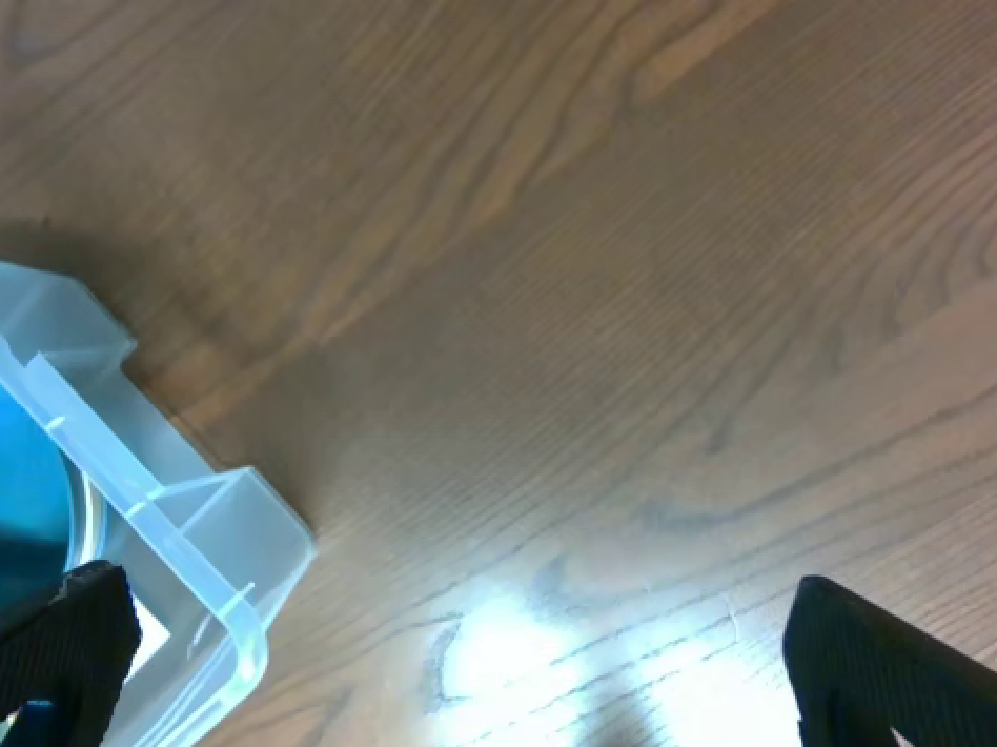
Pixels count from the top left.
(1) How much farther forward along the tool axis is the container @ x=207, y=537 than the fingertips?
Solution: 18.7cm
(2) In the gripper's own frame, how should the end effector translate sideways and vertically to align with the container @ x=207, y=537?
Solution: left by 11.5cm / down by 13.1cm
